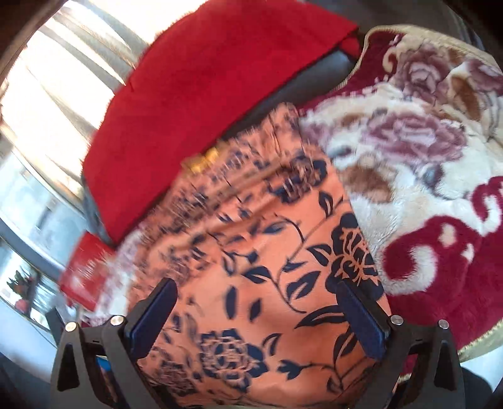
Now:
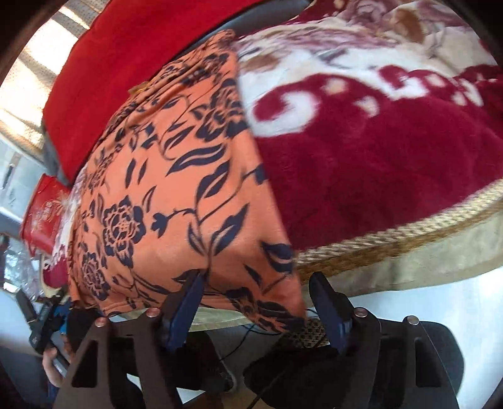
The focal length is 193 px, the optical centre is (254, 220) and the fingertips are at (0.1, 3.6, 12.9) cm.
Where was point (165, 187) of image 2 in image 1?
[295, 338]
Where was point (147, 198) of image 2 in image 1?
[269, 343]
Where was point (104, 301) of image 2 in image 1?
[183, 397]
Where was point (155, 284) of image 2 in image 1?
[271, 403]
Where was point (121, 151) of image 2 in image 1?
[210, 269]
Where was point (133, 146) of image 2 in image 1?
[230, 270]
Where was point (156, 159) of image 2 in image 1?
[276, 304]
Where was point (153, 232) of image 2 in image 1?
[279, 373]
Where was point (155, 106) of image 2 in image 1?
[245, 218]
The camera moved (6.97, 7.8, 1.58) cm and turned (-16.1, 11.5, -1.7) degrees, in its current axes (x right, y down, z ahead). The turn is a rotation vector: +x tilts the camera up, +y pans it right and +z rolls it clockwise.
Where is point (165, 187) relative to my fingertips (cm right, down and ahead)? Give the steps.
Match in image 1: (295, 338)
Lens distortion: too large to triangulate
Depth ≈ 13.4 cm
Right of the camera ≈ -6.7 cm
Down from the camera ≈ -2.5 cm
From the fingertips = (right, down, depth) - fingertips = (-6.7, -2.5, 13.4) - (0.1, 3.6, 12.9) = (-6.8, -6.1, 0.5) cm
Between the fingers? no
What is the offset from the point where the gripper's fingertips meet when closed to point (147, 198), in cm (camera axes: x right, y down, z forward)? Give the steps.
Match in image 1: (269, 343)
Lens distortion: too large to triangulate
Depth ≈ 14.4 cm
Right of the camera ≈ -9.0 cm
Down from the camera ≈ -1.8 cm
From the fingertips = (right, down, depth) - fingertips = (-9.0, -1.8, 14.4) - (0.1, 3.6, 12.9) = (-9.1, -5.4, 1.5) cm
Between the fingers? no
